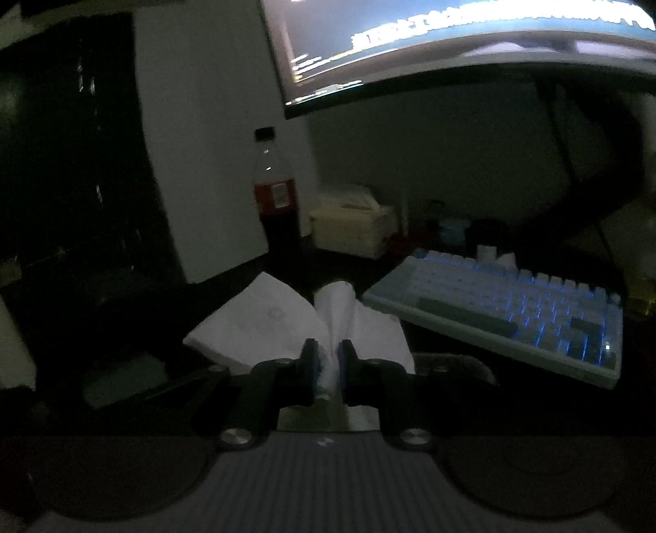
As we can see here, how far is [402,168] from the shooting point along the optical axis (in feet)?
1.944

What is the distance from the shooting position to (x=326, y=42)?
29.3 cm

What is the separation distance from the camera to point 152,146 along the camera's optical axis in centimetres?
93.5

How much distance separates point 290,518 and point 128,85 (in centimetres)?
130.4

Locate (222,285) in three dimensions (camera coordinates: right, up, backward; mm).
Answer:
(-177, -26, -516)

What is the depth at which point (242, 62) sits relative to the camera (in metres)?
0.784

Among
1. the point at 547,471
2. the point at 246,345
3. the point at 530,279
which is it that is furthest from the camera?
the point at 530,279

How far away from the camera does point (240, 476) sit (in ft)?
0.140

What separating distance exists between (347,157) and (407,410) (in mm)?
688

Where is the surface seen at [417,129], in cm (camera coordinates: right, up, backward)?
(18.2, 27.2, -52.9)

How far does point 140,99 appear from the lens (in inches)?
33.56

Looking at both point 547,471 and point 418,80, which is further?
point 418,80

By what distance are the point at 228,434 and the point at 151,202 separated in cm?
120.0

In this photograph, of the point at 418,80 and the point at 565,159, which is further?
the point at 565,159

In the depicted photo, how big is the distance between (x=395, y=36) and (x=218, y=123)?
0.924 metres

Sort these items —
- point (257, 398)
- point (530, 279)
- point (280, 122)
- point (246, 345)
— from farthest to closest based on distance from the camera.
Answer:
point (280, 122) → point (530, 279) → point (246, 345) → point (257, 398)

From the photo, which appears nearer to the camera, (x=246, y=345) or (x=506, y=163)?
(x=246, y=345)

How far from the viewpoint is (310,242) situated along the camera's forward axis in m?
0.630

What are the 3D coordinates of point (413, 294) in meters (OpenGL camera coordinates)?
(0.105, -0.029, -0.350)

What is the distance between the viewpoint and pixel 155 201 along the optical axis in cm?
103.1

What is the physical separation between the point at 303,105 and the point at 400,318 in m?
0.300

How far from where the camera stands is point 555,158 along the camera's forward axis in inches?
14.15

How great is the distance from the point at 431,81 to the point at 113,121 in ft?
3.707
